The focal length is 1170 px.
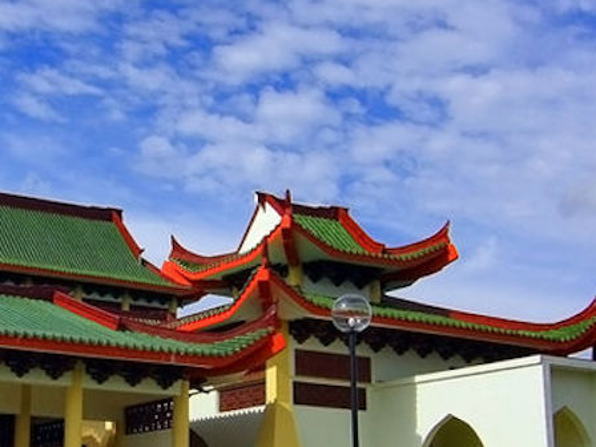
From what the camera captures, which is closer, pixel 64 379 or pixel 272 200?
pixel 64 379

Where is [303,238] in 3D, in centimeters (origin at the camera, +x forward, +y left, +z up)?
(2649, -11, -36)

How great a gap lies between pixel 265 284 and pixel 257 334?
2060mm

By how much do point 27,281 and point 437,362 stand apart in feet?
33.3

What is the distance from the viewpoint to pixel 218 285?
97.6ft

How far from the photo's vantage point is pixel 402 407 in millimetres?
25278

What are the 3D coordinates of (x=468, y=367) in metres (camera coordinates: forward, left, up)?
(24.15, -3.42, -2.95)

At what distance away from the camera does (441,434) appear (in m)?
27.4

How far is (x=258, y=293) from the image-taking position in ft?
79.4

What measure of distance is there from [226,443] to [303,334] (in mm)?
3502

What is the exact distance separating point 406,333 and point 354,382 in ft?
49.2

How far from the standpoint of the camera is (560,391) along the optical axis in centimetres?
2253

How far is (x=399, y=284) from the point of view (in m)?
29.7

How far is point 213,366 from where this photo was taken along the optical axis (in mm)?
21348

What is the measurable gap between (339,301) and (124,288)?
1877 centimetres

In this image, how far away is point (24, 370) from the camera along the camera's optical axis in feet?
66.3

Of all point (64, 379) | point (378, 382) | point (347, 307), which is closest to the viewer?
point (347, 307)

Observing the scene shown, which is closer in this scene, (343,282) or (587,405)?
(587,405)

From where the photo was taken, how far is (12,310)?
21.6 metres

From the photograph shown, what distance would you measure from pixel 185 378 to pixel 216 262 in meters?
7.65

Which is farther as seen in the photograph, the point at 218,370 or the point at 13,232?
the point at 13,232

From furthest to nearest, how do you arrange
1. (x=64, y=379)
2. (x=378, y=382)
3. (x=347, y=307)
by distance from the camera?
1. (x=378, y=382)
2. (x=64, y=379)
3. (x=347, y=307)

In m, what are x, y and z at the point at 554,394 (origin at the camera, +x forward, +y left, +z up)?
(22.35, -4.71, -3.21)
